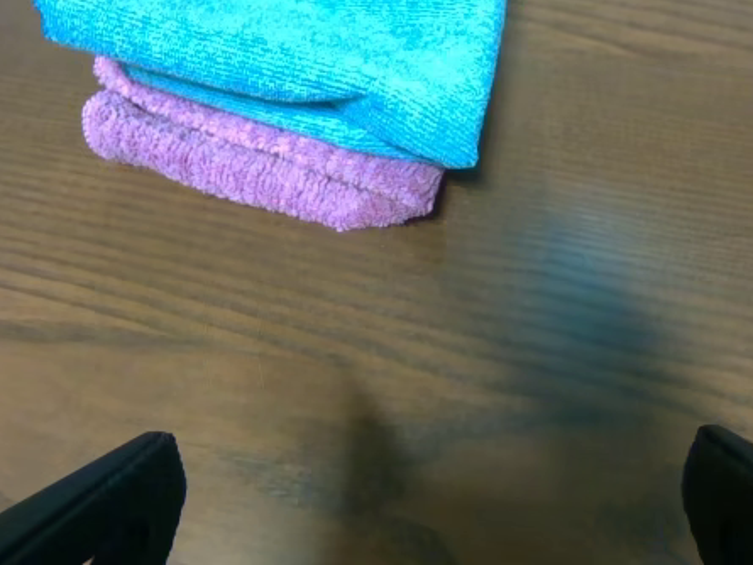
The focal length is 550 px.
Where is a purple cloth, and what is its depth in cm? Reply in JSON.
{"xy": [252, 164], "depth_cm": 21.5}
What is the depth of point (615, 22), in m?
0.28
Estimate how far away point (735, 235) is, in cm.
21.8
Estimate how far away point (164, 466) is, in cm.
9.3
